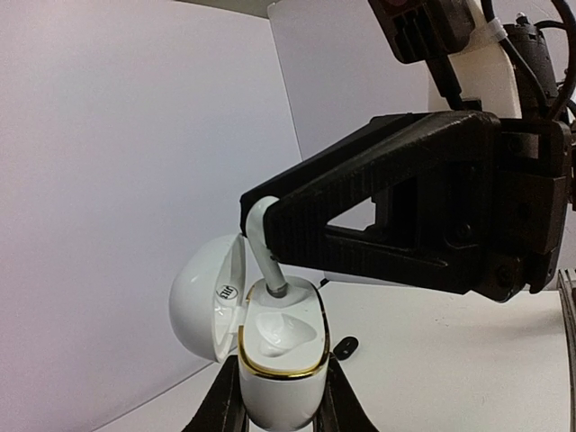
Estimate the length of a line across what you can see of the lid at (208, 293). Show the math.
Physical size ≈ 2.1 cm
Edges: (172, 286), (242, 300)
Apparent size = √((242 − 172)² + (300 − 286)²) = 71 px
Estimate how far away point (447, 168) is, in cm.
9.1
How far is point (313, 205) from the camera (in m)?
0.084
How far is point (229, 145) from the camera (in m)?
0.762
